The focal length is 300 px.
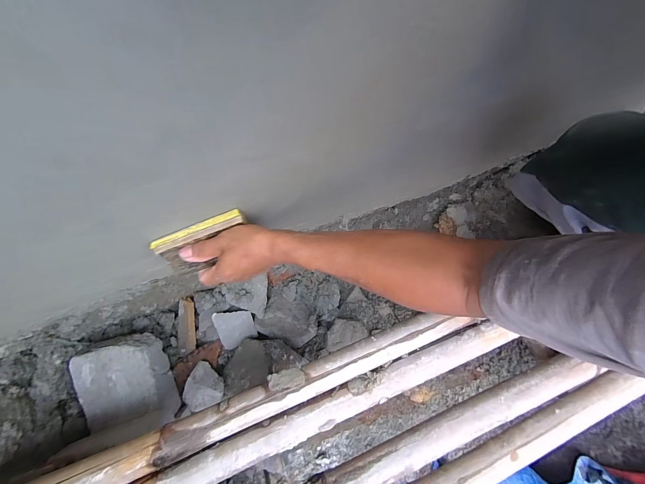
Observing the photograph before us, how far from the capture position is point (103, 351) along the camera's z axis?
1.783ft

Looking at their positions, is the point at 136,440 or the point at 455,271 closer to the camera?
the point at 455,271

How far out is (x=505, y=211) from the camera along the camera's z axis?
77.2cm

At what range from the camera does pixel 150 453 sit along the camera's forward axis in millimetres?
371

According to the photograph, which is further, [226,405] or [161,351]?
[161,351]

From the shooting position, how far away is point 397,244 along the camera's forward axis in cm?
29.6

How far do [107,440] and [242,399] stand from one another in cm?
26.2

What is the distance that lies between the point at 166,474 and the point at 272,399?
15.5 cm

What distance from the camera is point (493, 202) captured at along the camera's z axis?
2.536 ft

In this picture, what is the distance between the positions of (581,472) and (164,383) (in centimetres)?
79.1

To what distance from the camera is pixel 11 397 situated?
50.0 centimetres

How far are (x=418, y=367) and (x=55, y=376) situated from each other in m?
0.67

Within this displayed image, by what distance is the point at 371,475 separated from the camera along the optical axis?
1.270ft

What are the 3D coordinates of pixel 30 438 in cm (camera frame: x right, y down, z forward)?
(-49.6, 33.4, 50.6)

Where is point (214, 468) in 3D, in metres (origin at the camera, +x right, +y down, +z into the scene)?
(-0.138, 0.289, 0.380)

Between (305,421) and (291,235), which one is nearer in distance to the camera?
(291,235)

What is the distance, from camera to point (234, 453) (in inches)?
15.34

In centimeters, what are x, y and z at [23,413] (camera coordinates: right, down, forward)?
(-51.7, 29.7, 51.6)

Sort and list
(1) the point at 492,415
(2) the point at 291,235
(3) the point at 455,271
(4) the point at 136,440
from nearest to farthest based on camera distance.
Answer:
(3) the point at 455,271, (2) the point at 291,235, (4) the point at 136,440, (1) the point at 492,415

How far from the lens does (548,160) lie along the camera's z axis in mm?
346

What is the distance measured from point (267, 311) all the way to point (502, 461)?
1.472 feet

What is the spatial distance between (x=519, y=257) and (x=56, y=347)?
788 mm

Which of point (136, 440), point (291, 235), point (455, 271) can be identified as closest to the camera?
point (455, 271)
